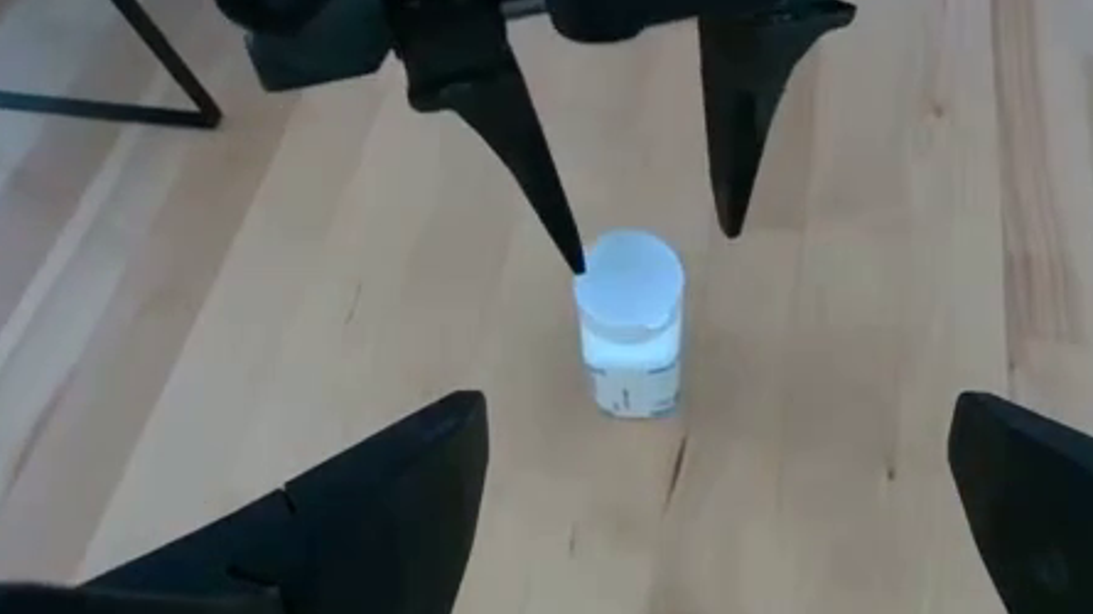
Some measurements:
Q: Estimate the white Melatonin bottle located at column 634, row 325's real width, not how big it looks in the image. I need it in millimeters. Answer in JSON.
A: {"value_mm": 37}
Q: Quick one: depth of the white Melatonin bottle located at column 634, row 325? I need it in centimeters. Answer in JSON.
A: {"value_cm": 27.8}
